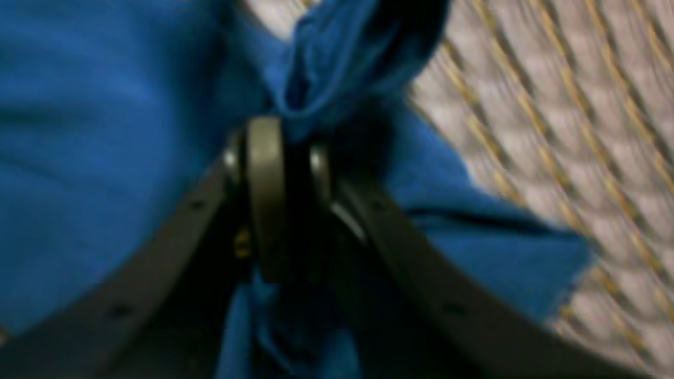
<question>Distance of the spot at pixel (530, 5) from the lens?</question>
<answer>about 20.4 cm</answer>
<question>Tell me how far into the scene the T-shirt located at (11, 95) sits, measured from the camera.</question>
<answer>about 14.3 cm</answer>
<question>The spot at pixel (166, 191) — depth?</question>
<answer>about 15.4 cm</answer>
